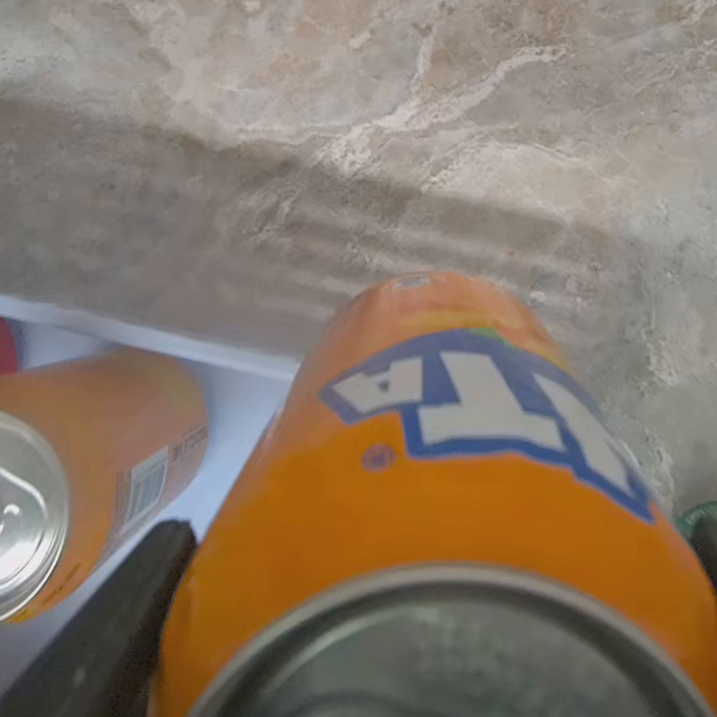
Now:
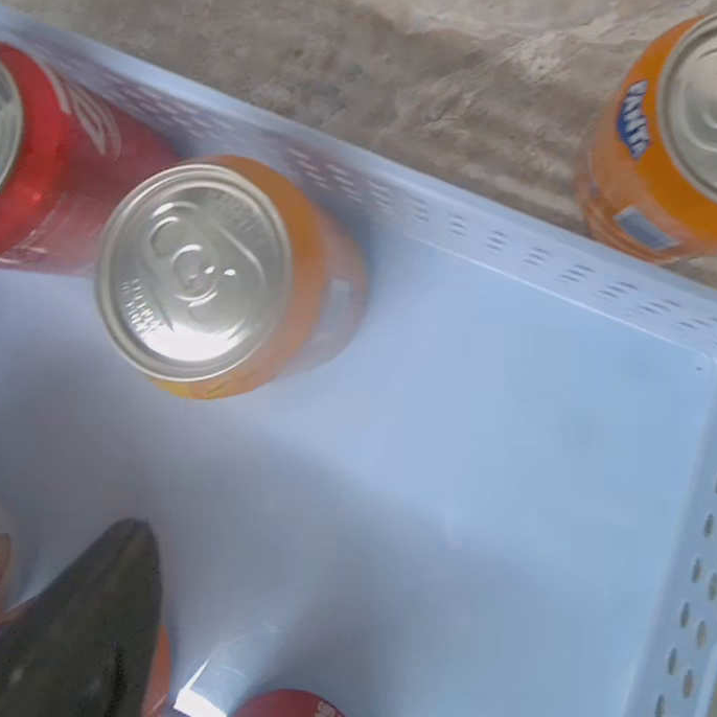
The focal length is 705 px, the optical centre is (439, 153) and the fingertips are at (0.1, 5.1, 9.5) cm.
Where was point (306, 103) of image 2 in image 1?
[127, 237]
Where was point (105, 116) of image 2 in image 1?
out of view
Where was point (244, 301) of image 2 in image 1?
[29, 531]
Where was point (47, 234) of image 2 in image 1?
out of view
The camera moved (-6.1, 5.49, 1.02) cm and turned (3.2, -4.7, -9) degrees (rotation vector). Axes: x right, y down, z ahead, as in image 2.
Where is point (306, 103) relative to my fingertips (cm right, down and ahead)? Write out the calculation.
Same point in image 1: (127, 237)
Lens distortion: small
Without the rotation = (127, 237) rotated by (-3.2, 4.7, 9) degrees = (180, 229)
Parallax in x = 180 - 306 = -126 px
Pixels from centre = 180 - 439 = -259 px
Depth = (focal length · move right - pixels from centre · move ahead) / parallax = (705 · (-6.1) - (-259) · 1.02) / (-126) = (-4300.5 - (-264.18)) / (-126) = -4036.32 / (-126) = 32.0 cm
Right of the camera ≈ -6.0 cm
Down from the camera ≈ -2.1 cm
Offset = (right, down, depth) - fingertips = (-6.0, -2.1, 32.0) - (0.1, 5.1, 9.5) = (-6.1, -7.2, 22.5) cm
Between the fingers? no
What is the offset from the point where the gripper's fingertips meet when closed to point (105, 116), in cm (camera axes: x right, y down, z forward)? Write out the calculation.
Same point in image 1: out of view, so can't triangulate
Depth by eye ≈ 24.4 cm
Right of the camera = (x - centre x) · depth / focal length = (105 - 439) · 24.4 / 705 = -11.6 cm
Down from the camera = (y - centre y) · depth / focal length = (116 - 153) · 24.4 / 705 = -1.3 cm
Offset = (right, down, depth) - fingertips = (-11.6, -1.3, 24.4) - (0.1, 5.1, 9.5) = (-11.7, -6.4, 14.9) cm
Between the fingers? no
